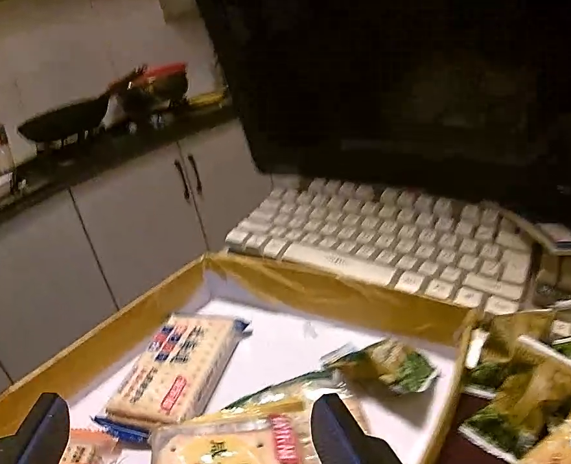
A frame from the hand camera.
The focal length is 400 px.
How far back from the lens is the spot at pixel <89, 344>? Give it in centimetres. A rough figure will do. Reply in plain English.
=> The spot at pixel <89, 344> sits about 25 cm away.
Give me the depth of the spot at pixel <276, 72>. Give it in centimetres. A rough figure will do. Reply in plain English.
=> About 40 cm.
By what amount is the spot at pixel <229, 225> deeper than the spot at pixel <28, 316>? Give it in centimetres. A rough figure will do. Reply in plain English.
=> That's about 53 cm.
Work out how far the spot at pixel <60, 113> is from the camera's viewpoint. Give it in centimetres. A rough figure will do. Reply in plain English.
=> Depth: 100 cm.
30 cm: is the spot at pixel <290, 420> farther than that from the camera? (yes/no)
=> No.
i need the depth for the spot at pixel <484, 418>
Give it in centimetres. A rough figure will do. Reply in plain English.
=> Somewhere near 18 cm.
